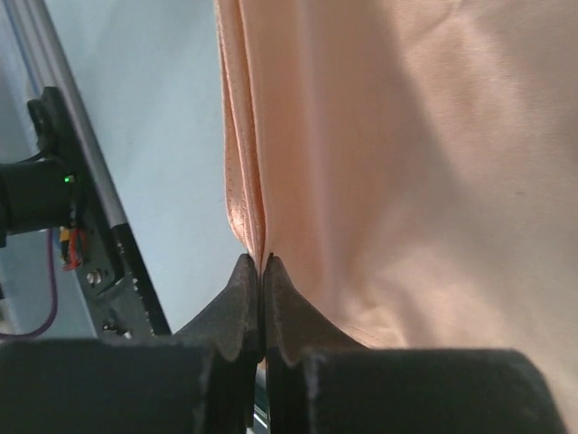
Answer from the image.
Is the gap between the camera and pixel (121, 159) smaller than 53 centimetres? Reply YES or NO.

YES

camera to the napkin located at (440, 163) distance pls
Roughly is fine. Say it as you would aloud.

fourteen centimetres

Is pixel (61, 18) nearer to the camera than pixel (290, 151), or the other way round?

pixel (290, 151)

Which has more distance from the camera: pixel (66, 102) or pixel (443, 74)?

pixel (66, 102)

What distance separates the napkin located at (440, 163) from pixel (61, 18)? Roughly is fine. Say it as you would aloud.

thirty-five centimetres

